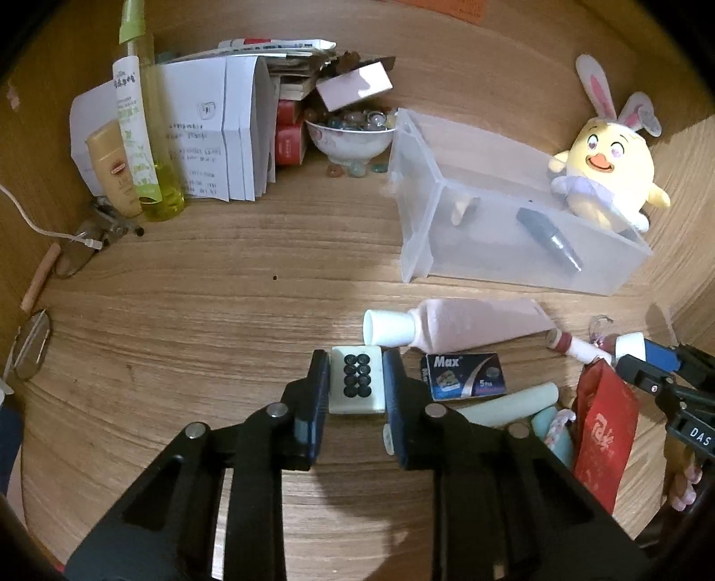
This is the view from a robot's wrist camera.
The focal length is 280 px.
range to the blue Max packet located at x=465, y=376 (inches): 5
the pink tube located at x=460, y=324 depth (inches): 6
depth of the spot at pixel x=207, y=291 (inches): 6
the pale green stick located at x=510, y=402 camera range (inches): 5
straight-line distance the spot at pixel x=207, y=291 to the blue Max packet located at x=465, y=376 (inches): 7
